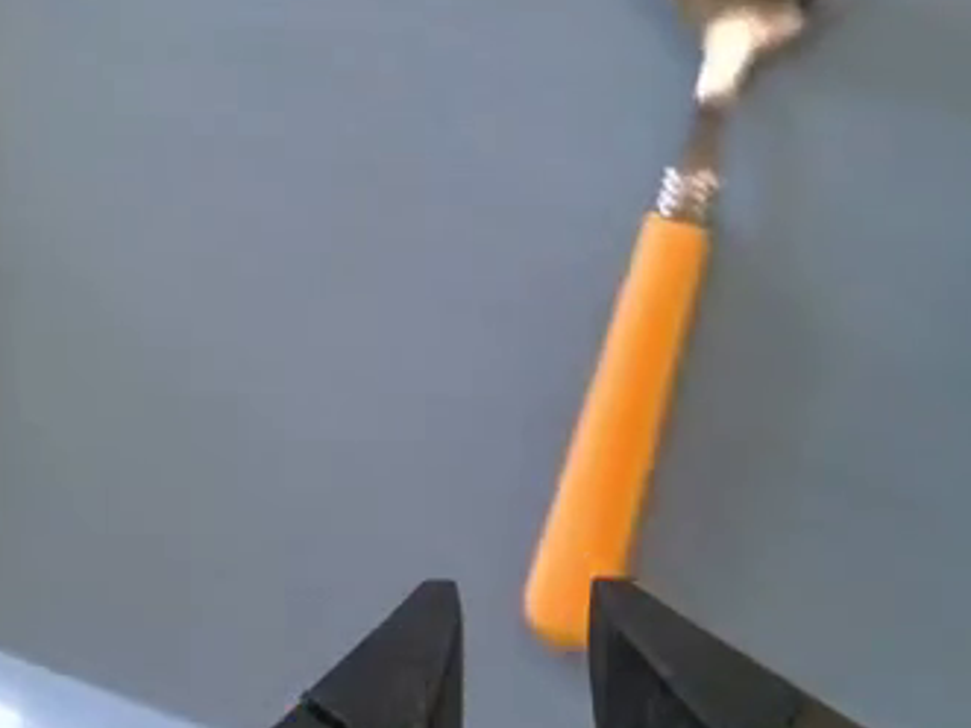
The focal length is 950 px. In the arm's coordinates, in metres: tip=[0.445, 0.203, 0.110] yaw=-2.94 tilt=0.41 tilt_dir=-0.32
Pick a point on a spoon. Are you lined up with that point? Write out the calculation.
Spoon: pixel (661, 365)
Going straight down, the gripper lands at: (671, 462)
Gap right in the picture ≈ -0.002 m
Gap up in the picture ≈ 0.023 m
Picture right, in the arm's axes = (cos(yaw), sin(yaw)) = (cos(-2.94), sin(-2.94)) = (-0.980, -0.200)
Picture up, in the arm's axes = (-sin(yaw), cos(yaw)) = (0.200, -0.980)
Move = gap right · picture right + gap up · picture up = -0.002 · (-0.980, -0.200) + 0.023 · (0.200, -0.980) = (0.007, -0.022) m
New position = tip + move = (0.445, 0.203) + (0.007, -0.022) = (0.452, 0.181) m
Distance to move = √(0.007² + (-0.022)²) = 0.023 m
Lined up (within 0.02 m)? 0.023 ≥ 0.02, so no
